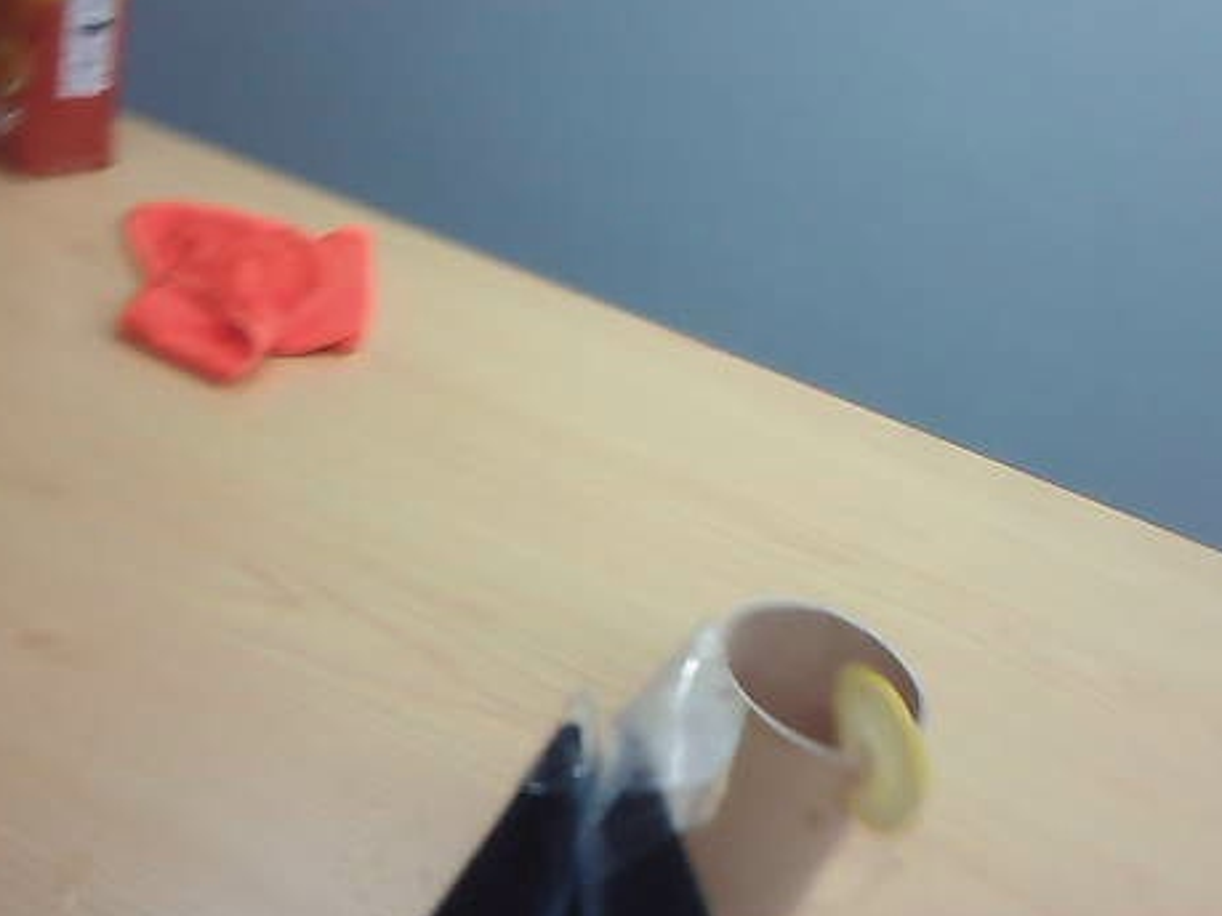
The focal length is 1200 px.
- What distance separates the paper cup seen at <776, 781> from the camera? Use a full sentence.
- The depth of the paper cup seen at <776, 781> is 40.0 centimeters.
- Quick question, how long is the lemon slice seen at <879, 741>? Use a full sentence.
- The length of the lemon slice seen at <879, 741> is about 5.2 centimeters.
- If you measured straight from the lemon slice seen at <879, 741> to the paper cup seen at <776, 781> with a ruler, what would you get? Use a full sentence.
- distance from the lemon slice seen at <879, 741> to the paper cup seen at <776, 781> is roughly 3.9 centimeters
